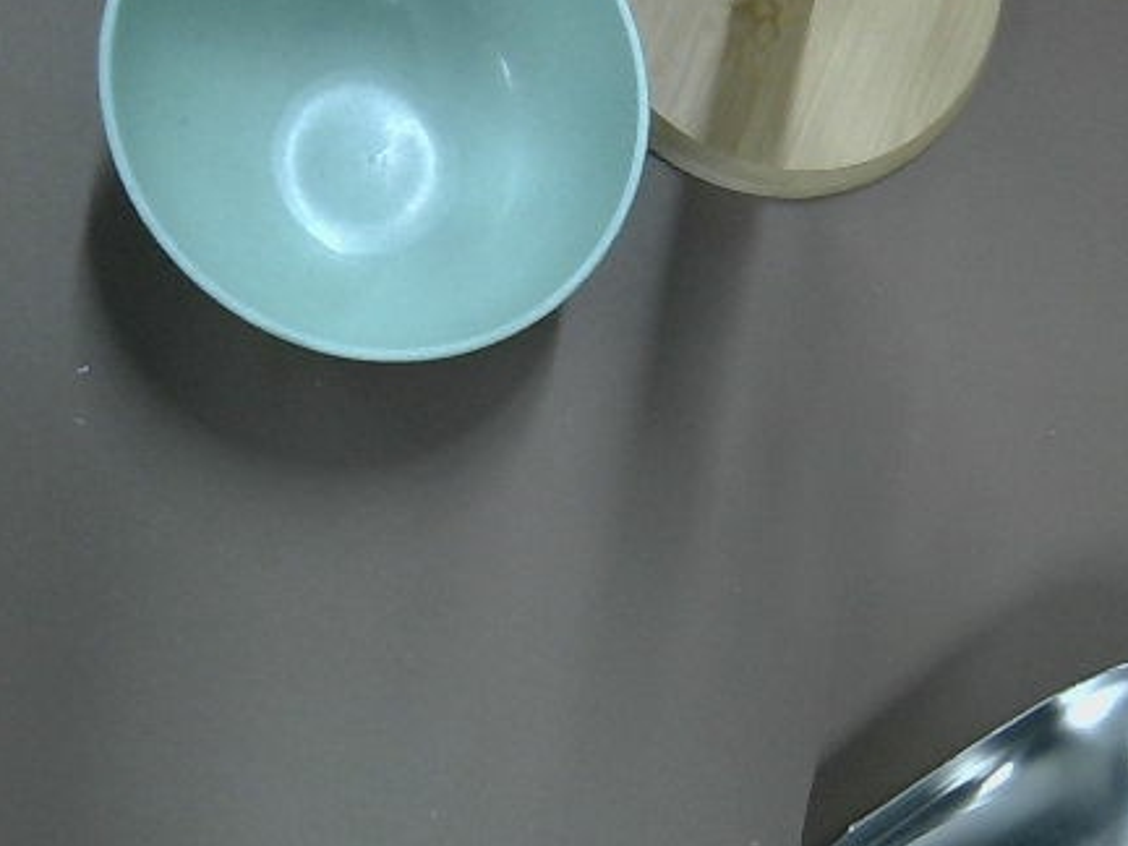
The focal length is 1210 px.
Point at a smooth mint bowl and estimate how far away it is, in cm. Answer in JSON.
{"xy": [374, 129], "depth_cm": 34.7}
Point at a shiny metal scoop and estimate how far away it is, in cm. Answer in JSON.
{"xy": [1124, 842], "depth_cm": 37.2}
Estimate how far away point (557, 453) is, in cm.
36.0
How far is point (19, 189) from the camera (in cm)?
33.3
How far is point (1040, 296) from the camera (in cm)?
39.4
